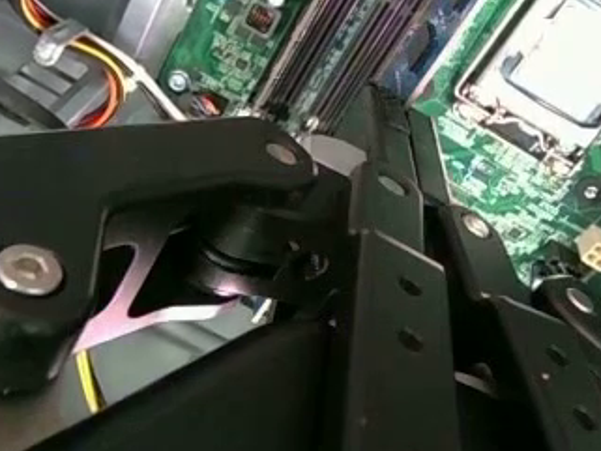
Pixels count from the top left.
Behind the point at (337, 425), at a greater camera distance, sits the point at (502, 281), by 4.5 cm.
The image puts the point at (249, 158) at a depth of 10.9 cm.
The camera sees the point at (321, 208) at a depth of 11.6 cm.
